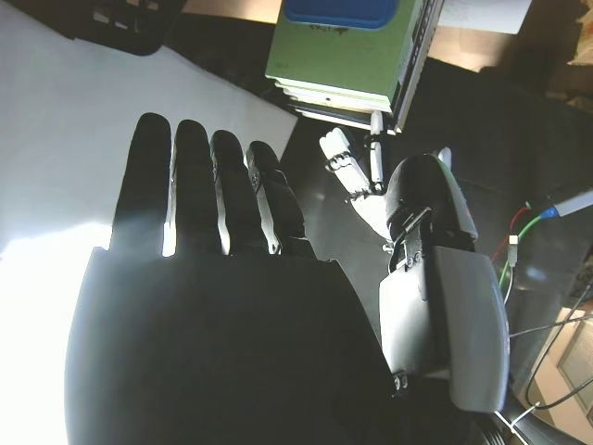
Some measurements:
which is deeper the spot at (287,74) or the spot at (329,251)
The spot at (329,251).
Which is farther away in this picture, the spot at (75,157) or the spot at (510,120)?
The spot at (510,120).
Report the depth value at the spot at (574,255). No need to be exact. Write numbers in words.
Eight hundred ninety millimetres.
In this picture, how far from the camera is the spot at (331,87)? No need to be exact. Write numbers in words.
Four hundred thirteen millimetres.
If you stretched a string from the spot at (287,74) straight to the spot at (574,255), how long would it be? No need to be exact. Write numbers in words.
Nine hundred eighty-two millimetres.
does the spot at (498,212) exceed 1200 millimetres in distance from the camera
No.
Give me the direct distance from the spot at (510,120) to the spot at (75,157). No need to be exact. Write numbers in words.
One thousand eighty-six millimetres.
